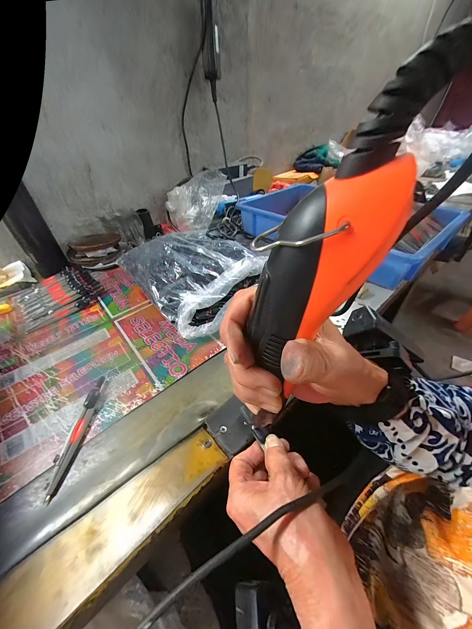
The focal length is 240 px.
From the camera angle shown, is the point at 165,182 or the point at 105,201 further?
the point at 165,182

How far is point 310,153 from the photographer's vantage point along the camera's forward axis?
99.1 centimetres

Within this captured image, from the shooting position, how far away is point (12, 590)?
0.17m

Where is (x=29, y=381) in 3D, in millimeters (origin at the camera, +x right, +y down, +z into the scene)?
(-287, 93, 310)

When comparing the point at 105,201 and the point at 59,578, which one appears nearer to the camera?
the point at 59,578

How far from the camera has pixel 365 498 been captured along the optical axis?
1.028ft

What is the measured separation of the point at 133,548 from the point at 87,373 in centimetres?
21.5

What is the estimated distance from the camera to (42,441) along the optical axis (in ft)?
0.82

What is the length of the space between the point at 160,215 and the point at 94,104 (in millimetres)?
269

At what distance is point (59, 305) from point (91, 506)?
34.5 cm

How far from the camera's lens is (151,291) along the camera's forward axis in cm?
39.9

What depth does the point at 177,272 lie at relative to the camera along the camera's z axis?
422 mm

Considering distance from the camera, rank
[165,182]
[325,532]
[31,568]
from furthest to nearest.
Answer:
1. [165,182]
2. [31,568]
3. [325,532]

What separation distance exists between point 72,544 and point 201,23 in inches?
33.82

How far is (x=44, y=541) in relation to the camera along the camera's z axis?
7.39 inches

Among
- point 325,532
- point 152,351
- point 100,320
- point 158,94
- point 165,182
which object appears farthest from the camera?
point 165,182

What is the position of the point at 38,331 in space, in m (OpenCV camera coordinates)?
(-0.338, 0.029, 0.384)

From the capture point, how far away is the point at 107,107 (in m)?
0.52

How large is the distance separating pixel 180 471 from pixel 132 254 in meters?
0.41

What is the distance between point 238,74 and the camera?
0.67 m

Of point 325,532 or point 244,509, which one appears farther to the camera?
point 244,509

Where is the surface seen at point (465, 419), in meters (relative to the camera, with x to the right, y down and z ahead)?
(0.203, 0.094, 0.219)

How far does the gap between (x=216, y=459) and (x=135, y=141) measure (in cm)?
71.4
